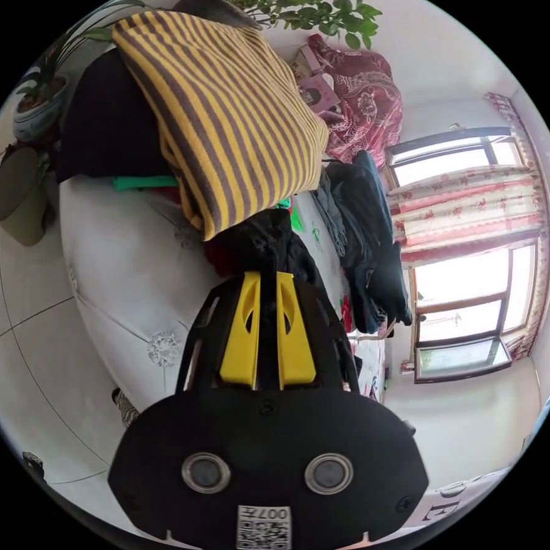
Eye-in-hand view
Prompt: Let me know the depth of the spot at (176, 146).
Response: roughly 91 mm

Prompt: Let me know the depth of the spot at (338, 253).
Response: roughly 673 mm

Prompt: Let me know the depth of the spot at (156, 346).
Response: roughly 147 mm

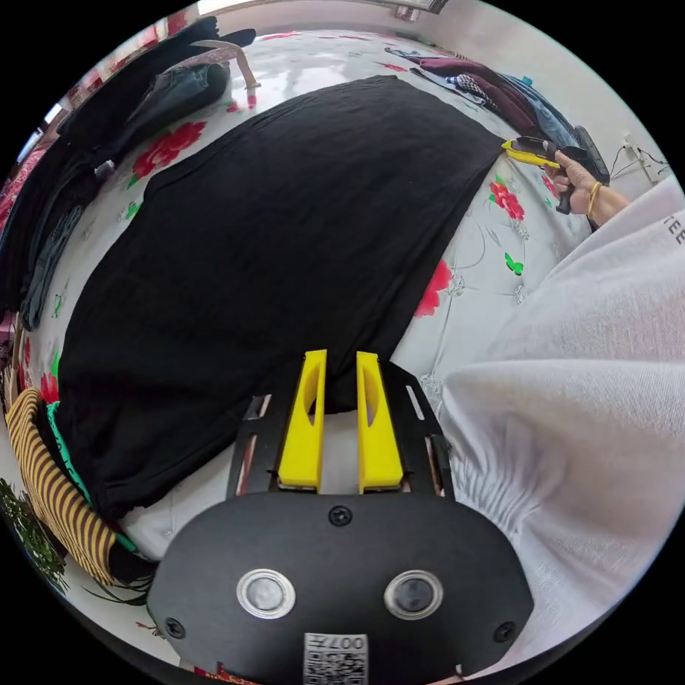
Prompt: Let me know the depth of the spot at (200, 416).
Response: roughly 165 mm

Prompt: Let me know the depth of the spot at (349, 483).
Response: roughly 180 mm

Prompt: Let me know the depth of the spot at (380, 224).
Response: roughly 200 mm

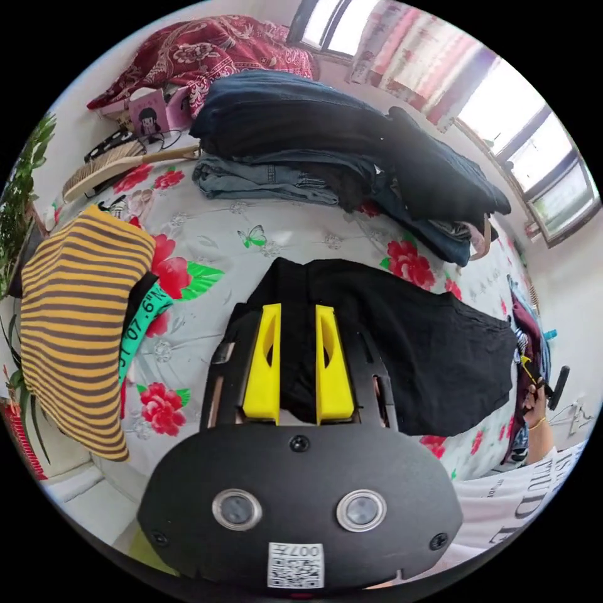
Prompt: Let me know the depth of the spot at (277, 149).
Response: roughly 269 mm

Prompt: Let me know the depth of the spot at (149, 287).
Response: roughly 209 mm

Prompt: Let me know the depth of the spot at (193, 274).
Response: roughly 272 mm

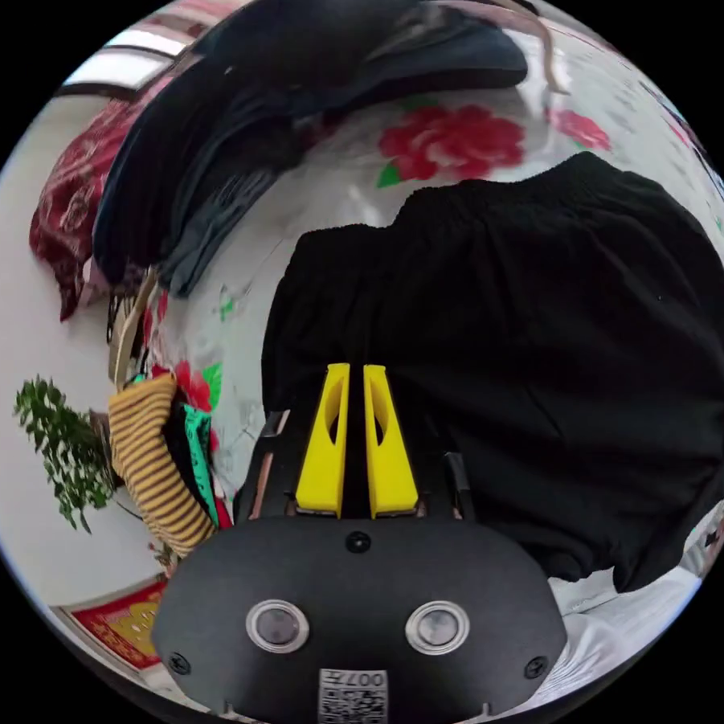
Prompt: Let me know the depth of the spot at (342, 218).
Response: roughly 225 mm

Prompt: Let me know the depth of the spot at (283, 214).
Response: roughly 262 mm

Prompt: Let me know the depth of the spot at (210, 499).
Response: roughly 302 mm

